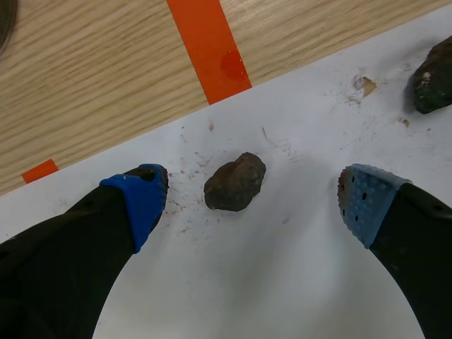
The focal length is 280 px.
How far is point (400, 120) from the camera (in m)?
0.118
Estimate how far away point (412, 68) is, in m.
0.112
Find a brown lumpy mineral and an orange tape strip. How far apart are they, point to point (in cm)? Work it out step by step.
Brown lumpy mineral: at (234, 182), depth ≈ 11.0 cm
Orange tape strip: at (208, 46), depth ≈ 11.7 cm
Offset across the image ≈ 5.9 cm
Depth offset = 11.7 − 11.0 = 0.7 cm
Distance = √(offset across the image² + depth offset²) = √(5.9² + 0.7²) = 5.9 cm
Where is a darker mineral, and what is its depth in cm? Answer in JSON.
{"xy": [432, 67], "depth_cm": 10.1}
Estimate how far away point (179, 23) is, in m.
0.116
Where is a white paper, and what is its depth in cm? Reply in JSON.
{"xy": [282, 283], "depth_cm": 14.2}
